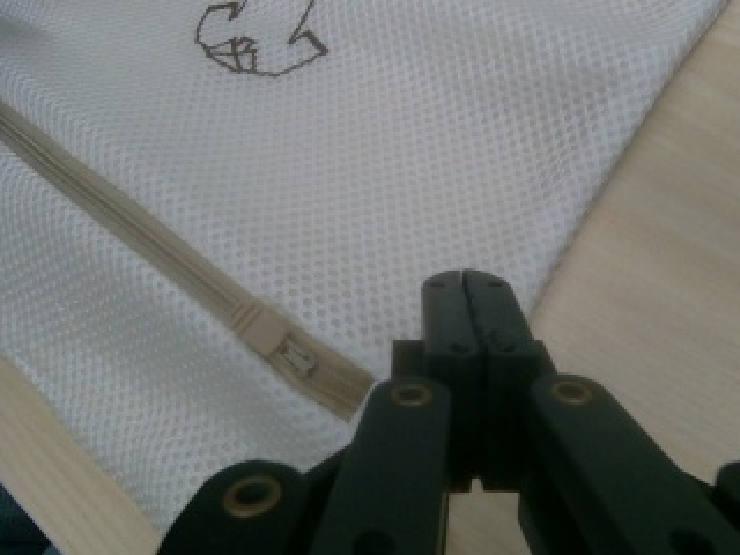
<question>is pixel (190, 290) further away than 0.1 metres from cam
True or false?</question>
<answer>True</answer>
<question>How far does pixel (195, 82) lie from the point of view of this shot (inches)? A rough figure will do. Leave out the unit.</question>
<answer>8</answer>
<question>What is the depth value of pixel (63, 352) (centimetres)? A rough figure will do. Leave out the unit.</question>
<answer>19</answer>
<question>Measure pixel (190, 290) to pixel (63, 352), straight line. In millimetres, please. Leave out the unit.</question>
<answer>54</answer>
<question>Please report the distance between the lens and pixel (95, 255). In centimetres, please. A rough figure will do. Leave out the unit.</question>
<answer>19</answer>
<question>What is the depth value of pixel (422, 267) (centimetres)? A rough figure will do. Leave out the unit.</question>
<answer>16</answer>
